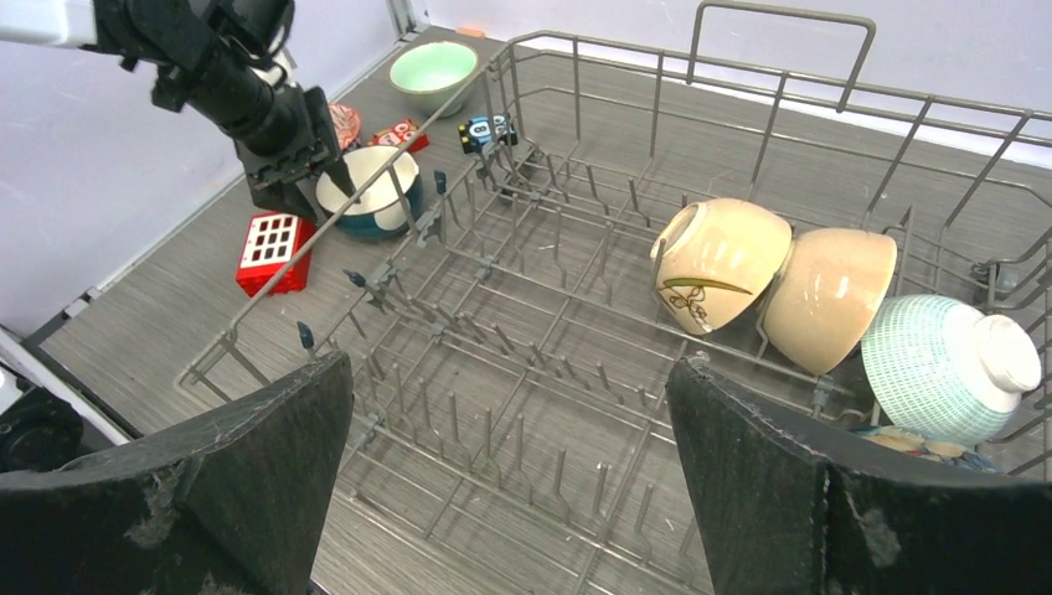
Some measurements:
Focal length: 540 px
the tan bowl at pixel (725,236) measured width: 0.104 meters.
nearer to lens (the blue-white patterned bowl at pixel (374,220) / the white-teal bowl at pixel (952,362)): The white-teal bowl.
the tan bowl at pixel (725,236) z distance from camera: 0.393 meters.
